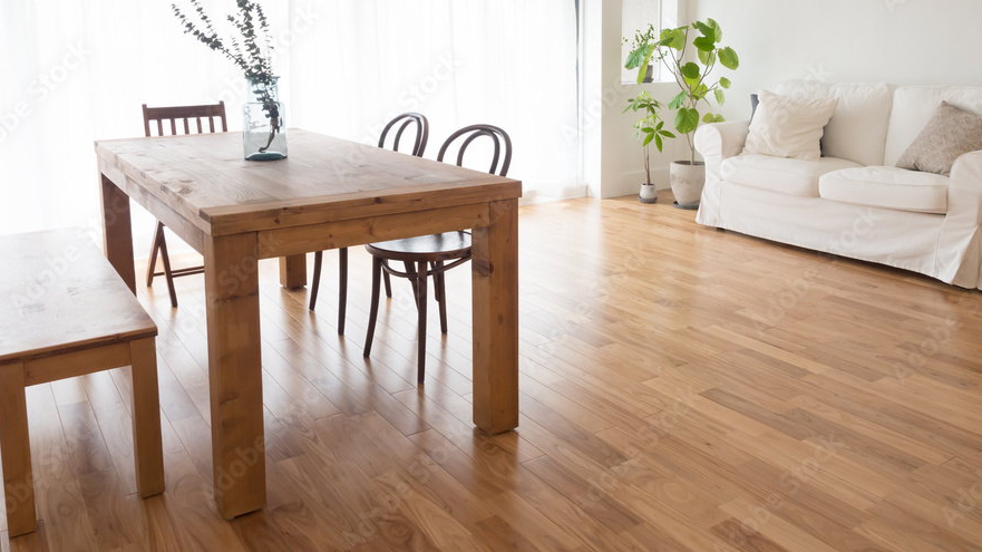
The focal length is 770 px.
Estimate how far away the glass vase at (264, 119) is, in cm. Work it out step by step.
Edge pixels: (261, 83), (266, 160)
Physical size ≈ 26.8 cm
Size in the image = √((266 - 261)² + (160 - 83)²) = 77 px
Distance = focal length × physical size / size in the image = 770 × 26.8 / 77 = 268.0 cm
